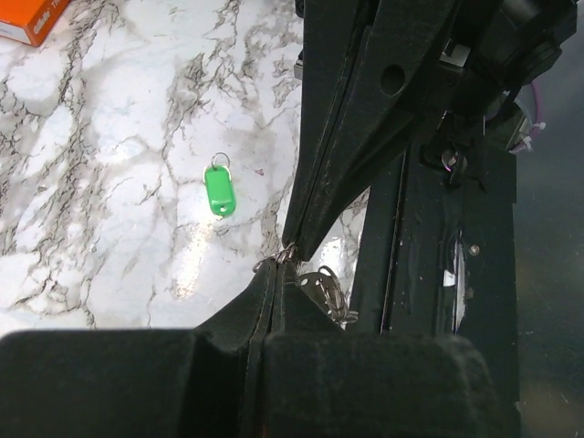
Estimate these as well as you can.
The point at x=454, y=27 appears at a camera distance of 13.5 centimeters.
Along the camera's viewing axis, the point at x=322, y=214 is 14.5 centimeters out.
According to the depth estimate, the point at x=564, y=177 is 41.3 centimeters from the camera.
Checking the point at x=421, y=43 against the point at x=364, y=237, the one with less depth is the point at x=421, y=43.
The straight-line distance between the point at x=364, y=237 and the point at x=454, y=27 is 22.0 centimeters.
